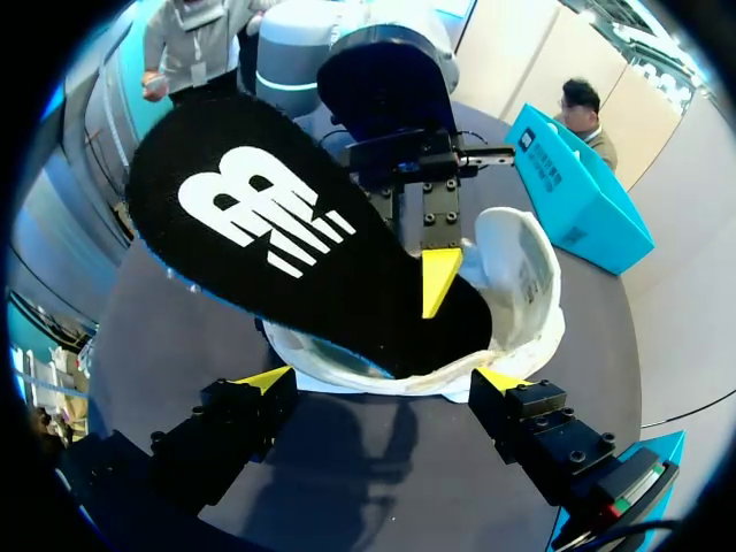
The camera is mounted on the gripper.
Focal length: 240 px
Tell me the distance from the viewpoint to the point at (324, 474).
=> Around 0.155 meters.
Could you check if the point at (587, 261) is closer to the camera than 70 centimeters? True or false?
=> True.
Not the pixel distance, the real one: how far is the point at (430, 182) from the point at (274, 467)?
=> Around 0.251 meters.
